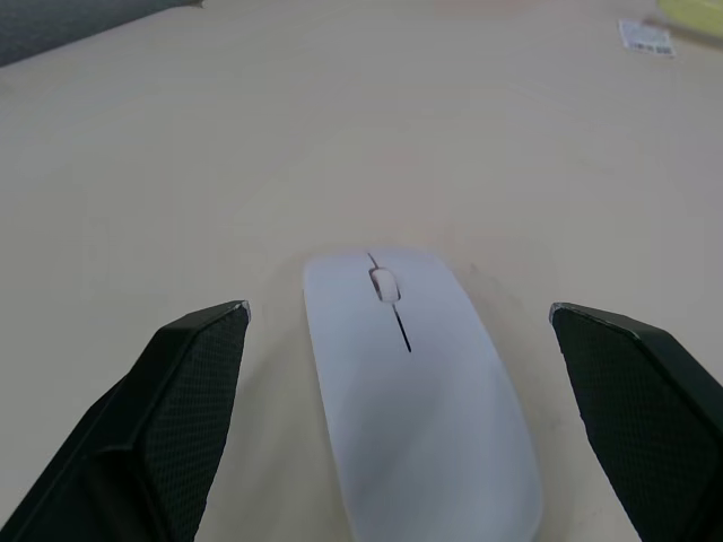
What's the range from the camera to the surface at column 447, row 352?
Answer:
Roughly 13 cm from the viewpoint.
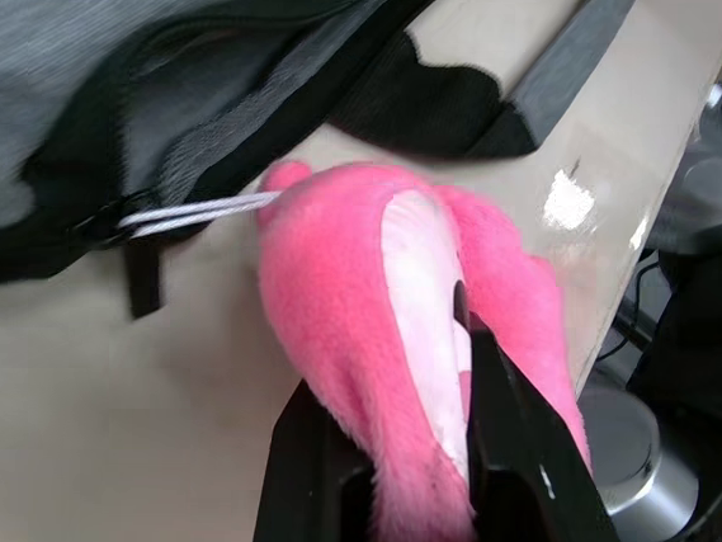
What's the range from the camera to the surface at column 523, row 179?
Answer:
Roughly 17 cm from the viewpoint.
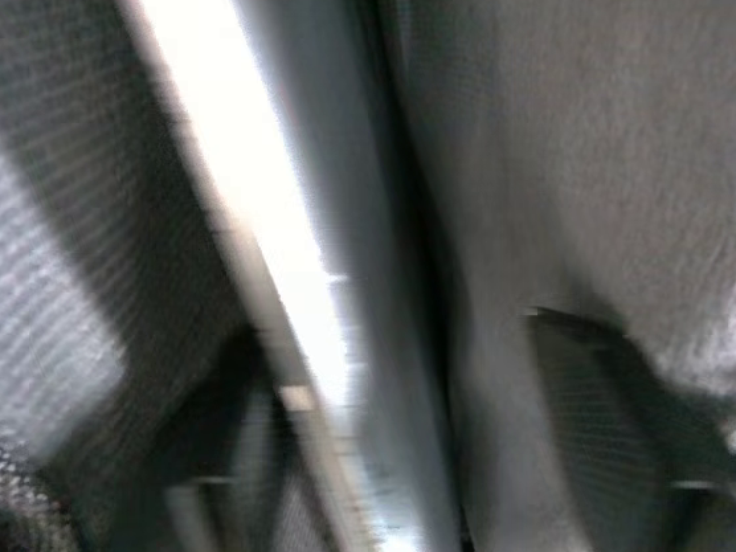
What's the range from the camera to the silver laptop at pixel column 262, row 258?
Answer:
Roughly 7 cm from the viewpoint.
